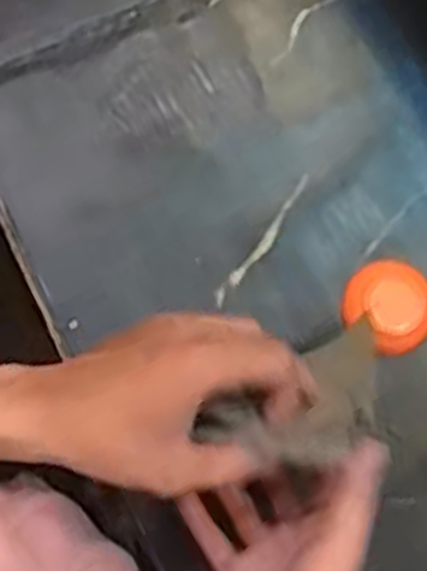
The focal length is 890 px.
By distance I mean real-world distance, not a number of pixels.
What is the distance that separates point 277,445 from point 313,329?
0.160 metres

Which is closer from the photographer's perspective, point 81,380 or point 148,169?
point 81,380

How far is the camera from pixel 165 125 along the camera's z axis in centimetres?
65.4

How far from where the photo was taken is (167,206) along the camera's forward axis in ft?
2.118

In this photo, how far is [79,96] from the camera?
655 mm

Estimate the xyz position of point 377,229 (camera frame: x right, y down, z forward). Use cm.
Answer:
(12.0, -4.1, 65.0)

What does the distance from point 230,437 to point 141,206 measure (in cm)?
22.2

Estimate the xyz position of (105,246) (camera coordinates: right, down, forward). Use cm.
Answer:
(-7.8, -2.8, 64.3)

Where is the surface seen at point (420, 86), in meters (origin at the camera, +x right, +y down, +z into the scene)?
(0.159, -0.153, 0.673)

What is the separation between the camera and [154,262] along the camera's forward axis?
643 mm

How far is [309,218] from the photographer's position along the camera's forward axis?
64.9cm

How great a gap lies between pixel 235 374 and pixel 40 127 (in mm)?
286

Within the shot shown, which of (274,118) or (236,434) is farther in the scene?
(274,118)

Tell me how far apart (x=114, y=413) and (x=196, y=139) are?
0.268m

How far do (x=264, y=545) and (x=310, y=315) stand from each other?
0.162 meters

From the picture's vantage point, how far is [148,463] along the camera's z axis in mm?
461

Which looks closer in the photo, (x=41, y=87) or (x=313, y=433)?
(x=313, y=433)

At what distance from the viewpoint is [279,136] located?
66.2 centimetres

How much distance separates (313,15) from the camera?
0.677 meters

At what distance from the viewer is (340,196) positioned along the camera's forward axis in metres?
0.655

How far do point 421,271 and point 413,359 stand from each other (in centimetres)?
6.4
